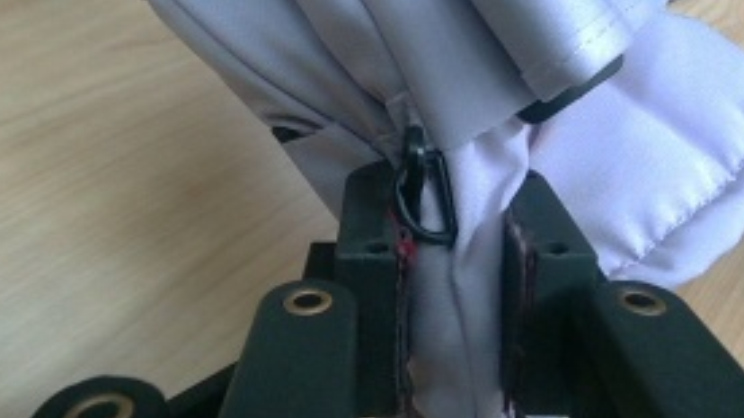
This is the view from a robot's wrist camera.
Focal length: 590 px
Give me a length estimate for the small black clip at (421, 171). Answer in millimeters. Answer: 18 mm
